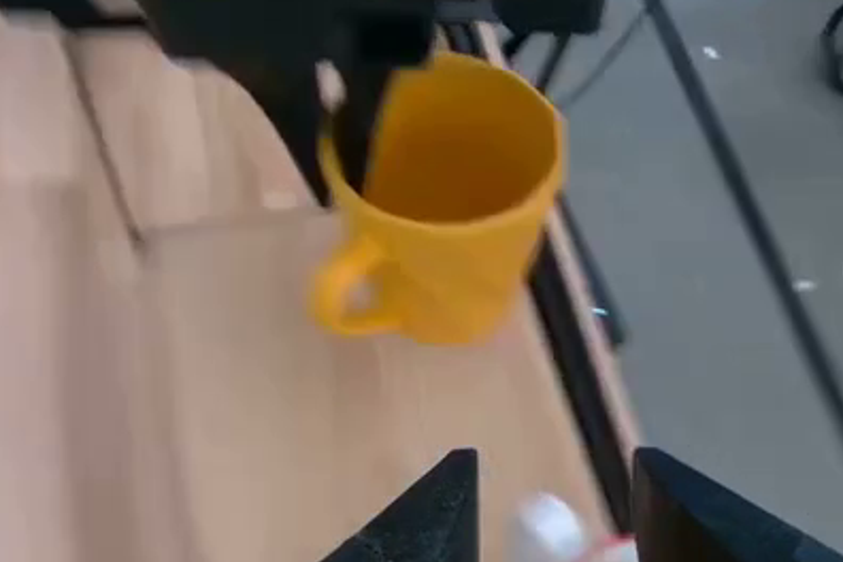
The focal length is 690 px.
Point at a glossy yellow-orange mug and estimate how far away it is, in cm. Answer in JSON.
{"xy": [420, 275], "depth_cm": 25.5}
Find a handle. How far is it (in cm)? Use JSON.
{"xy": [358, 258], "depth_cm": 24.6}
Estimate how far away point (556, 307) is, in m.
0.430
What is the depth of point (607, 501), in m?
0.386
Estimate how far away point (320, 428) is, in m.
0.342
